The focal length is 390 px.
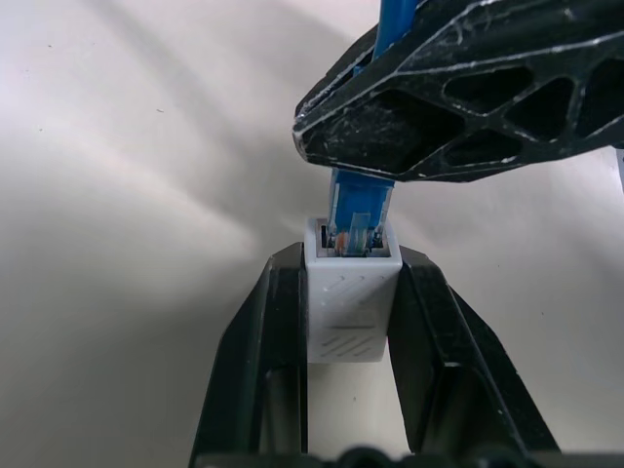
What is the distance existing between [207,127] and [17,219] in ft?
0.196

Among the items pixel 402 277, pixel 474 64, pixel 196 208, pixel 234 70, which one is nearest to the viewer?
pixel 474 64

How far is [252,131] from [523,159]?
9.1 cm

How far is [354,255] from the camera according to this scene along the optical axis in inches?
3.25

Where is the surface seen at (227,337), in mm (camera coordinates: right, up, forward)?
(-14, -18, 66)

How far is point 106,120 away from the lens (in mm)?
117

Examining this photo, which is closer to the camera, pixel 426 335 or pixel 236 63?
pixel 426 335

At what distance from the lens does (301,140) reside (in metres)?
0.065

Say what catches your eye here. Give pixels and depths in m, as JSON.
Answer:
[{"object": "small white plastic coupler", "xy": [352, 297], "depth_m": 0.082}]

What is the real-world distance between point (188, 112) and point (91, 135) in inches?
1.20

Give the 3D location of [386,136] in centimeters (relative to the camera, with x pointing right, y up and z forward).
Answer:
(1.2, 1.6, 6.3)

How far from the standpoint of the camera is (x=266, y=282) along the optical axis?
0.073 meters

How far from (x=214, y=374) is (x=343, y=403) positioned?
0.153ft

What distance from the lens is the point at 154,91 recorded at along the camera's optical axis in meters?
0.127

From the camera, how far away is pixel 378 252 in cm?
8.2

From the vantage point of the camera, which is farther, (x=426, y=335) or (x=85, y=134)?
(x=85, y=134)

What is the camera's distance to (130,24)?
0.452 feet

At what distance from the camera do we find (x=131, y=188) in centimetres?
10.8
